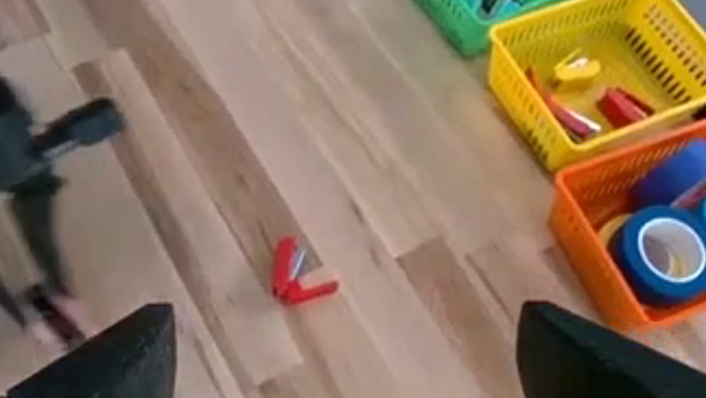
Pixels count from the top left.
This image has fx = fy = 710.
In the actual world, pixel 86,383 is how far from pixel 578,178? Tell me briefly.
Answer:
approx 443 mm
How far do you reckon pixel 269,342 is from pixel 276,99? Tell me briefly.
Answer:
About 189 mm.
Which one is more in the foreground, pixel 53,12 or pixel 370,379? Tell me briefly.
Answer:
Pixel 370,379 is nearer.
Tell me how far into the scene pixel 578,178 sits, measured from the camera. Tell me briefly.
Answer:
480 mm from the camera.
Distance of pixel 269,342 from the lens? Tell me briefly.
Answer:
Looks like 448 mm.
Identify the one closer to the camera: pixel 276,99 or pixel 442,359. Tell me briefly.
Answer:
Pixel 442,359 is closest.
